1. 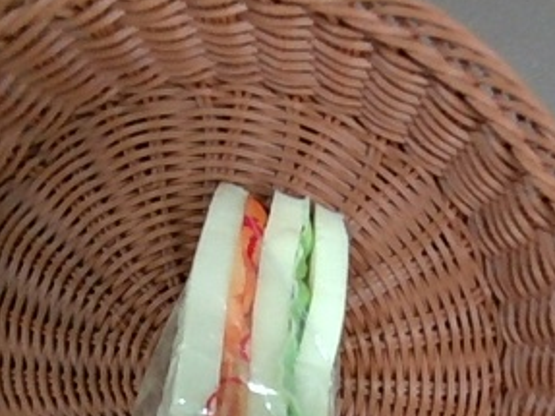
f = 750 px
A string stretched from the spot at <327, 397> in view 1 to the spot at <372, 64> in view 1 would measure 4.3 inches.
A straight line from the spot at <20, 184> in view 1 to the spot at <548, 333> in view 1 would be 8.0 inches long.
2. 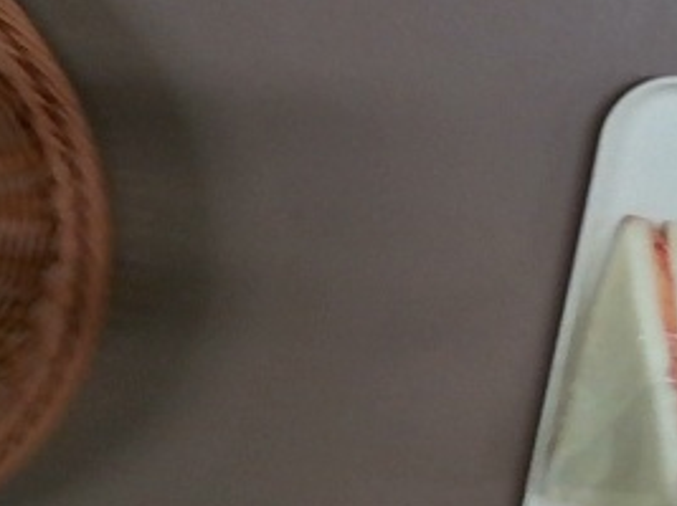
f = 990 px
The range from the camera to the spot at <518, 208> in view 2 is 18.1 inches.
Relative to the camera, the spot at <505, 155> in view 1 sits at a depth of 9.4 inches.
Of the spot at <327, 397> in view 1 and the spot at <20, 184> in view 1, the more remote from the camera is the spot at <20, 184> in view 1.
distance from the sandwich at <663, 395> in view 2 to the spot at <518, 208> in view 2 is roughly 4.3 inches
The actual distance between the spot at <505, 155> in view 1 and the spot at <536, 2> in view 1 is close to 3.2 inches.
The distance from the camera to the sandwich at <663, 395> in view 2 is 17.8 inches.
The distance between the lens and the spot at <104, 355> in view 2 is 19.3 inches.
